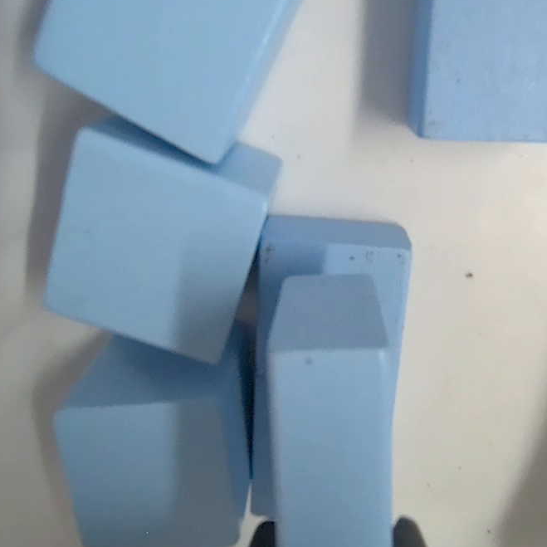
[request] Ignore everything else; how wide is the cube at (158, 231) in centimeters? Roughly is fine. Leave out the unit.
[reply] 3
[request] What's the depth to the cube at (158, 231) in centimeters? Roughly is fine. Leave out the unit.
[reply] 9
